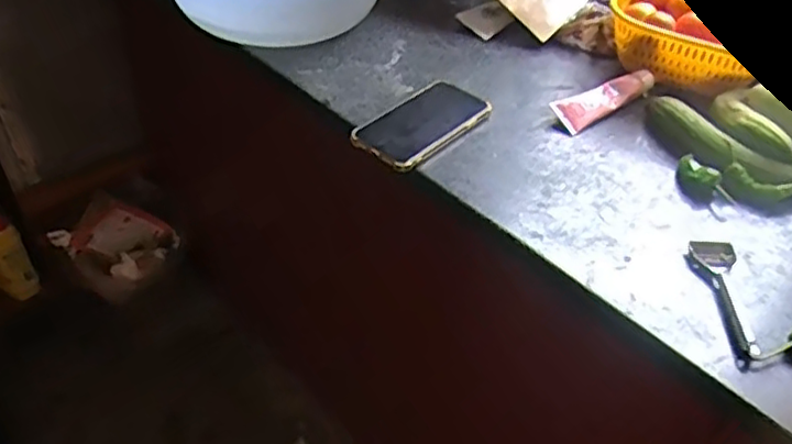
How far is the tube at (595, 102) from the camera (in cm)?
77.3
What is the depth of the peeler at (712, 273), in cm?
57.6
